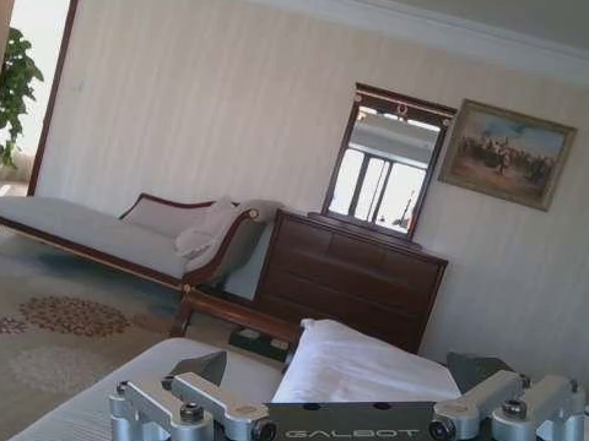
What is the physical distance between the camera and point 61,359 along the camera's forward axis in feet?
7.21

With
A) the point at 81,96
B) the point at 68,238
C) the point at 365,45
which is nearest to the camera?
the point at 68,238

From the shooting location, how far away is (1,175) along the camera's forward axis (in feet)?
17.22

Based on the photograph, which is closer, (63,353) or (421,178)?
(63,353)

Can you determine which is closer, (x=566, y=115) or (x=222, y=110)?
(x=566, y=115)

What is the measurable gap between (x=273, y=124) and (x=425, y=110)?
1122 millimetres

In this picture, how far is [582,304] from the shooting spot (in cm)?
334.7

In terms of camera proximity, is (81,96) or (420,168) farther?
(81,96)

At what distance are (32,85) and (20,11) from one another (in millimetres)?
883

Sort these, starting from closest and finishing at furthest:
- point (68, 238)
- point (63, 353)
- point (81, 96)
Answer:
point (63, 353) < point (68, 238) < point (81, 96)

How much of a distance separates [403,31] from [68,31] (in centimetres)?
262.9

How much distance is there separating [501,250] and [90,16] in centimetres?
364.2

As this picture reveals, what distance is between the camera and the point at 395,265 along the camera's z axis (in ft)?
10.23

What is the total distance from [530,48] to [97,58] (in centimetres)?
325.8

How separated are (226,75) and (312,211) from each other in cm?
122.9

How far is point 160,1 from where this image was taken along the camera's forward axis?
12.631ft

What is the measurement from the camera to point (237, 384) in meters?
1.45

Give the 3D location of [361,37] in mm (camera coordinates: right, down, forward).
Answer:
(492, -1331, 3585)

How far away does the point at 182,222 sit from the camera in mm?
3705

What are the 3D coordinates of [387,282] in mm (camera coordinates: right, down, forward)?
(610, 408, 3131)

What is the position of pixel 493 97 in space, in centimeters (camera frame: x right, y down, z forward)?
(141.8, -87.2, 342.8)

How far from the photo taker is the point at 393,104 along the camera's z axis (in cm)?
348.7

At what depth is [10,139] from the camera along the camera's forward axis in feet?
17.21
